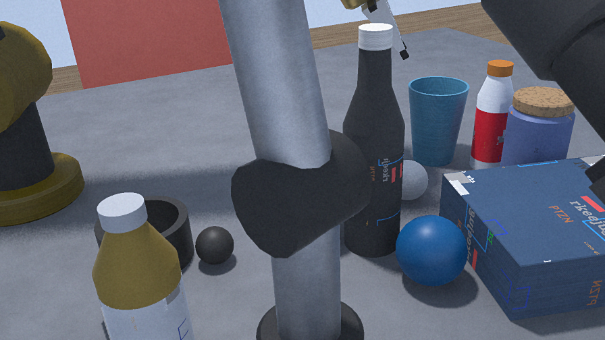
Q1. Check which of the bottle at pixel (377, 144) and the ball at pixel (413, 180) is farther from the camera. Answer in a sentence.
A1. Of the bottle at pixel (377, 144) and the ball at pixel (413, 180), the one with the larger depth is the ball.

Q2. how far apart the ball at pixel (413, 180) and the bottle at pixel (377, 144)
Answer in a sentence.
A2. From the ball at pixel (413, 180) to the bottle at pixel (377, 144) it is 145 mm.

Q3. Checking: how far is pixel (268, 238) from my camera right now? Answer in a sentence.
A3. The distance between the lens and pixel (268, 238) is 330 mm.

Q4. Range to pixel (250, 90)? Answer in a sentence.
A4. The camera depth at pixel (250, 90) is 303 mm.

Q5. How far off is pixel (442, 251) from pixel (249, 204)? Answer in a sentence.
A5. Between pixel (249, 204) and pixel (442, 251), the distance is 206 mm.

Q6. Give me the depth of pixel (274, 152). Answer in a sentence.
A6. The estimated depth of pixel (274, 152) from the camera is 312 mm.

Q7. Pick the farther one: pixel (249, 204) or pixel (48, 117). Answer in a sentence.
A7. Comparing how far pixel (249, 204) and pixel (48, 117) are from the camera, the farther is pixel (48, 117).

Q8. Is it pixel (442, 251) or pixel (206, 267) that's farther from the camera? Answer in a sentence.
A8. Between pixel (442, 251) and pixel (206, 267), the more distant from the lens is pixel (206, 267).

